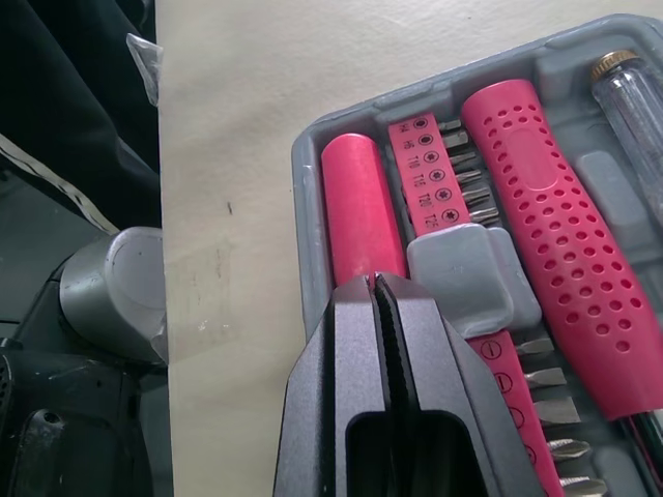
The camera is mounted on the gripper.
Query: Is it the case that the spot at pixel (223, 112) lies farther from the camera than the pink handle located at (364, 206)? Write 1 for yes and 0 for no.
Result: 1
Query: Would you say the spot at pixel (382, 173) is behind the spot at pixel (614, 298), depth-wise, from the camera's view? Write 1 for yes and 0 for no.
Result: 1
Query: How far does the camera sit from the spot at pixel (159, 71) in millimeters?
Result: 244
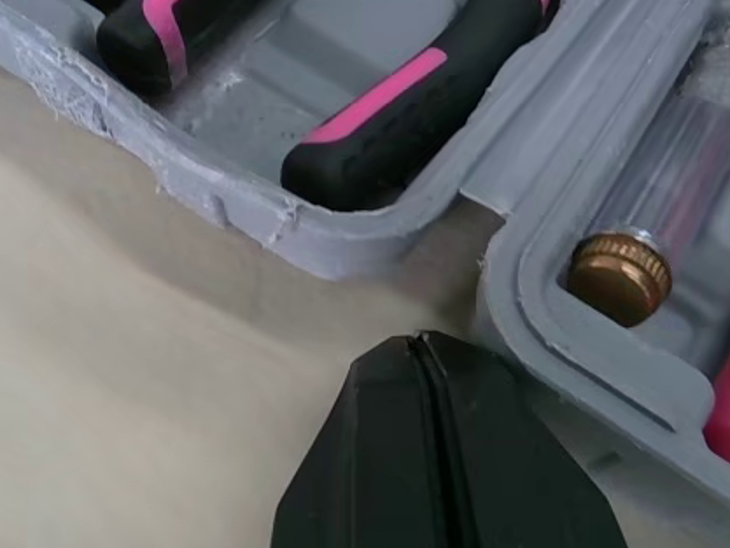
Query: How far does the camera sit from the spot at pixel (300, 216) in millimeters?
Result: 89
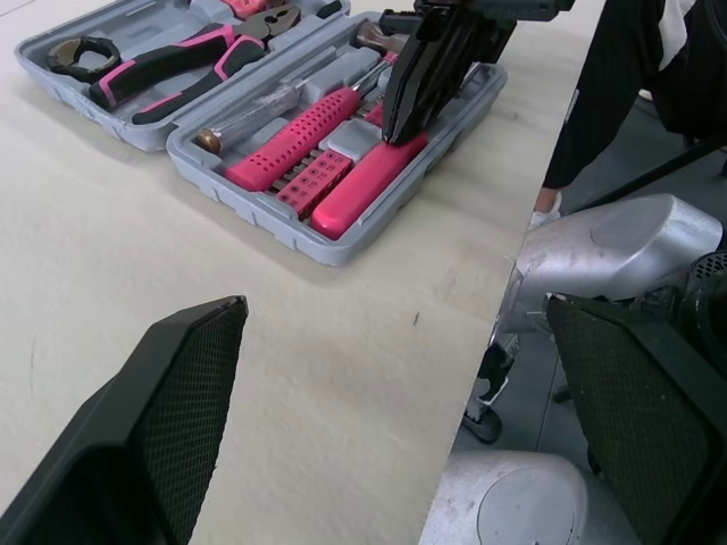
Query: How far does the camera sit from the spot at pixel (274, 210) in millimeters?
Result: 207
